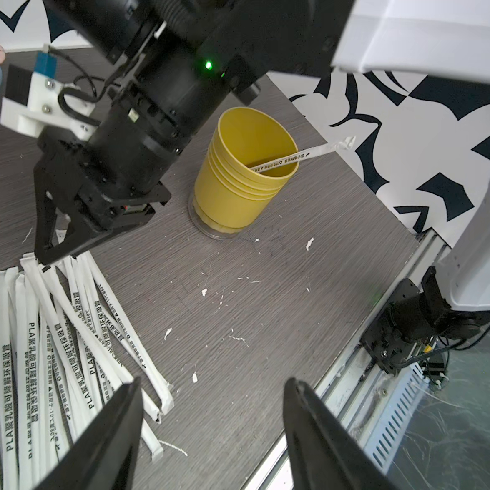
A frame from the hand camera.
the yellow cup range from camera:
360 mm
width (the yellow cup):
107 mm
